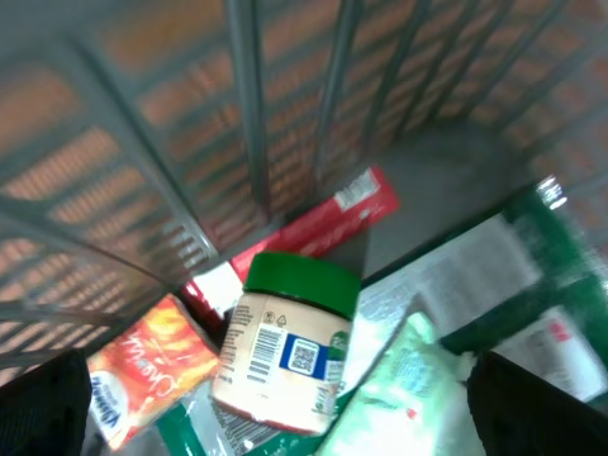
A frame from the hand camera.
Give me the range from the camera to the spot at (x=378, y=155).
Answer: 29.1 cm
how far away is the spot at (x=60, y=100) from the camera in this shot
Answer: 8.0 cm
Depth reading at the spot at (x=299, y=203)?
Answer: 27.6 cm
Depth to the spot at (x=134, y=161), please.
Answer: 11.4 cm
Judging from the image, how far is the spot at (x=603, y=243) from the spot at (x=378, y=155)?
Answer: 16.1 cm
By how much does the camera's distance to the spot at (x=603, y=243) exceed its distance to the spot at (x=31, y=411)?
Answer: 21.2 cm
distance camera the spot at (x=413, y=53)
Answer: 18.2 cm
